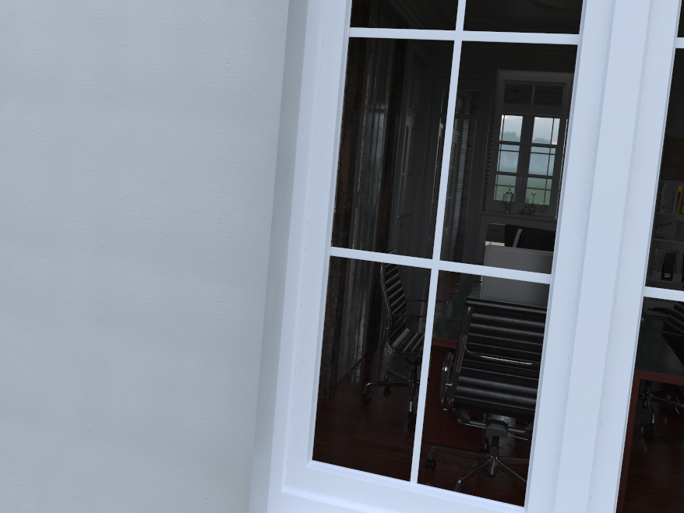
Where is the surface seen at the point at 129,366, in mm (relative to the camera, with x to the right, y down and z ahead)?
(-635, 327, 2076)

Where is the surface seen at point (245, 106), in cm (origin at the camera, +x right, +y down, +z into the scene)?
(-26, -41, 188)

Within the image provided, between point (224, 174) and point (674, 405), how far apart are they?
4.14 m

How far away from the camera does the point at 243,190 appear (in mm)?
1908

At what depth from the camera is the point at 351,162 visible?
14.9 ft

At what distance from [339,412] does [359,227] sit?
4.53 feet

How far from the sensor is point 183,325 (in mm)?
2007

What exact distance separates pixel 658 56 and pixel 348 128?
3091mm

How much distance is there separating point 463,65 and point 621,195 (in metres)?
5.81

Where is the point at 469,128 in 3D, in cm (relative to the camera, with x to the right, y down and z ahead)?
(199, -201, 1073)

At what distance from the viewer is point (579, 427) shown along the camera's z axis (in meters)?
1.59

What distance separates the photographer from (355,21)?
4373 mm

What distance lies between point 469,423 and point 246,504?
1.91m

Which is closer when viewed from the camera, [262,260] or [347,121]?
[262,260]

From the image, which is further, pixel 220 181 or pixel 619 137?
pixel 220 181

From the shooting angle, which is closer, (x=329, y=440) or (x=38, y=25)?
(x=38, y=25)

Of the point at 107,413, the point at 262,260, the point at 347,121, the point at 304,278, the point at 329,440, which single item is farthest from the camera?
the point at 347,121

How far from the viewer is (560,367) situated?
63.1 inches

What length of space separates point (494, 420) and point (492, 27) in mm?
4246

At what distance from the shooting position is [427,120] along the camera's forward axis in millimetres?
7038

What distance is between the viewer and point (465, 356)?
136 inches

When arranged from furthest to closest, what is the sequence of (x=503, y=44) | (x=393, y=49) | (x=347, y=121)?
(x=503, y=44) > (x=393, y=49) > (x=347, y=121)

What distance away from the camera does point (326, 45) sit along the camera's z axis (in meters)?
1.67
